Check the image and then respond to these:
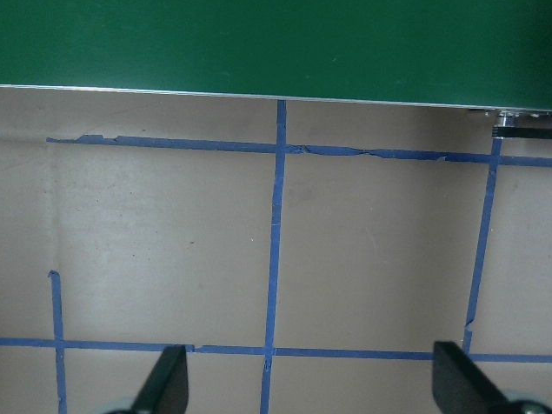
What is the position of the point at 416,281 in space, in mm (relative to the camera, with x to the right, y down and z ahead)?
(164, 86, 470)

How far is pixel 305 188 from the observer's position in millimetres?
446

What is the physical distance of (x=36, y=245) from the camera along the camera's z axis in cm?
45.2

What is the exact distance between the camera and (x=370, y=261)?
18.26 inches

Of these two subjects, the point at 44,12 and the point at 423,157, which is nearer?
the point at 44,12

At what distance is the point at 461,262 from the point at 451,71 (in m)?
0.222

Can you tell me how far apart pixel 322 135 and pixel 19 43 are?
0.960 ft

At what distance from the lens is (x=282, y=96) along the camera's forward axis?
355 millimetres

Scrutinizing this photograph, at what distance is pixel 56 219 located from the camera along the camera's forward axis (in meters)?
0.447

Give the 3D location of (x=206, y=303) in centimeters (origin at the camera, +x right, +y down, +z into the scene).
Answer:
(-8.1, 11.1, 46.9)

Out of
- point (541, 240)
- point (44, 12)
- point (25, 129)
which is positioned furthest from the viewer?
point (541, 240)

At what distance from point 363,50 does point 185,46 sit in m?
0.155

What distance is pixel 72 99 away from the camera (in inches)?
16.65

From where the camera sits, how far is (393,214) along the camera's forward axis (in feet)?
1.490

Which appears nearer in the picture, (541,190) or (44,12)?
(44,12)

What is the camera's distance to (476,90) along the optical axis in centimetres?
35.7

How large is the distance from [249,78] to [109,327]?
0.327m

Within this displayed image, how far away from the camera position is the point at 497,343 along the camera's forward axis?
0.487 meters

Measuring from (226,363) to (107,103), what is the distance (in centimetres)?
32.3

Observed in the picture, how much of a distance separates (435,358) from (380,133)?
0.329 m

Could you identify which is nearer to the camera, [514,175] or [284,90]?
[284,90]

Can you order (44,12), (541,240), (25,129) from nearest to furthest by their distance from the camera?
(44,12) → (25,129) → (541,240)

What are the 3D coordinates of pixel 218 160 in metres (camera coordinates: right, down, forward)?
(-0.062, -0.050, 0.439)
